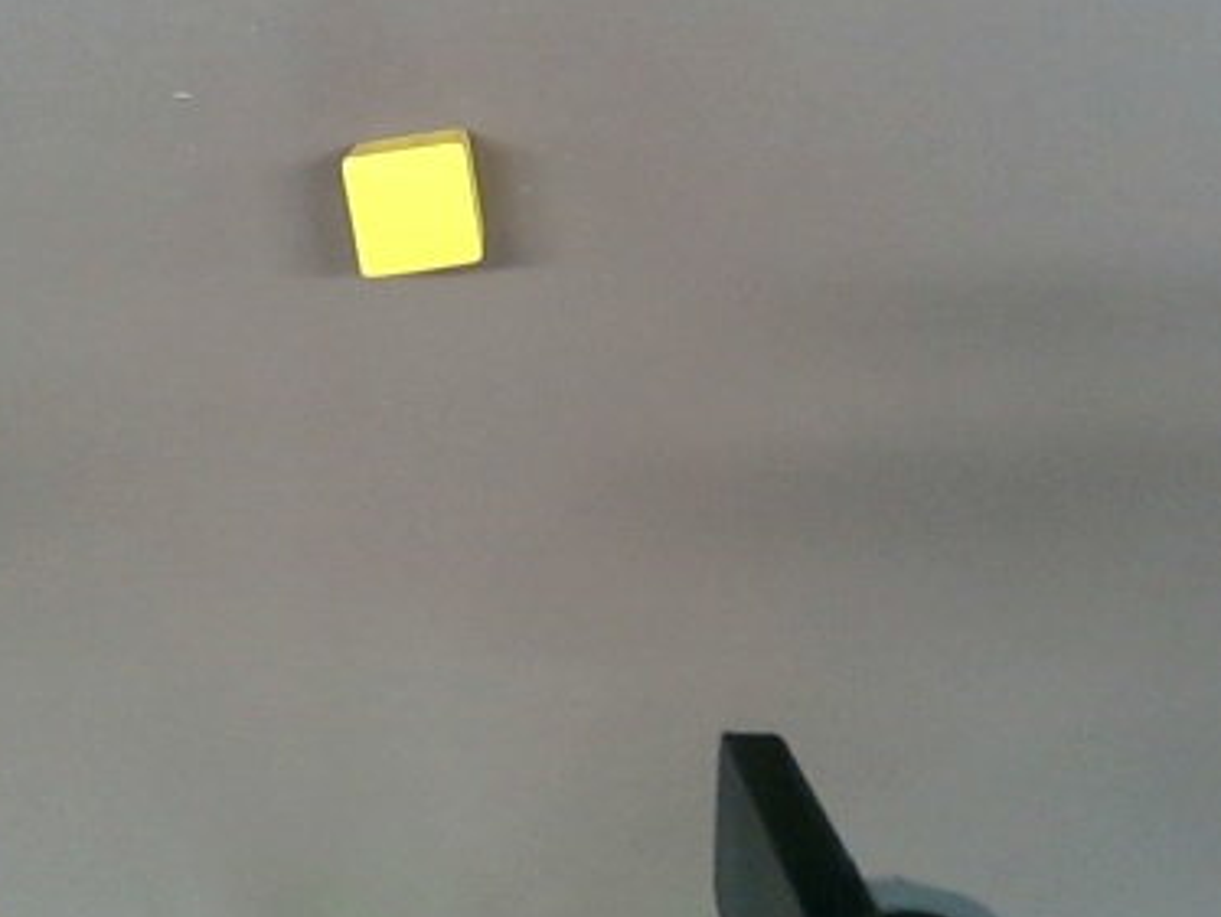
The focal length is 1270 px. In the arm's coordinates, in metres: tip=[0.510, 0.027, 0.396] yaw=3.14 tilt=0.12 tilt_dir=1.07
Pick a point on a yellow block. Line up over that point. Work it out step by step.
Yellow block: pixel (416, 217)
Going straight down, the gripper lands at: (458, 256)
Gap right in the picture ≈ -0.016 m
Gap up in the picture ≈ 0.016 m
Picture right, in the arm's axes = (cos(yaw), sin(yaw)) = (cos(3.14), sin(3.14)) = (-1.000, 0.002)
Picture up, in the arm's axes = (-sin(yaw), cos(yaw)) = (-0.002, -1.000)
Move = gap right · picture right + gap up · picture up = -0.016 · (-1.000, 0.002) + 0.016 · (-0.002, -1.000) = (0.016, -0.016) m
Goal = tip + move = (0.510, 0.027) + (0.016, -0.016) = (0.526, 0.011) m
Length of the move = √(0.016² + (-0.016)²) = 0.023 m
Lined up to begin with (within 0.02 m)? 0.023 ≥ 0.02, so no
